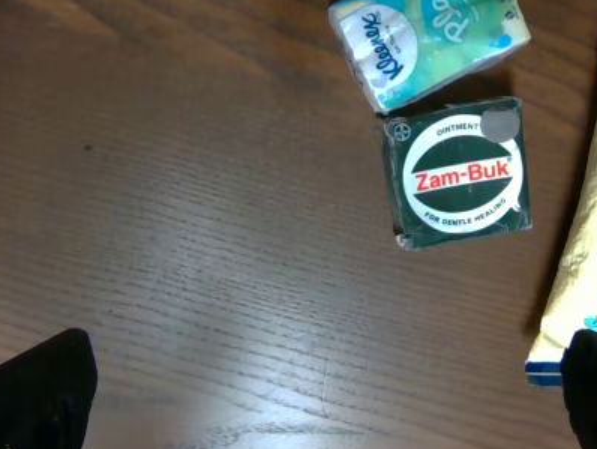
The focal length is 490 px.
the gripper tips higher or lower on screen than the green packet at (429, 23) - lower
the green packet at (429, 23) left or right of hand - right
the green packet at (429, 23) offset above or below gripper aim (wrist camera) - up by 44 millimeters
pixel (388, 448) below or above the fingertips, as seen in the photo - below
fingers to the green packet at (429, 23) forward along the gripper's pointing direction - 142 millimeters
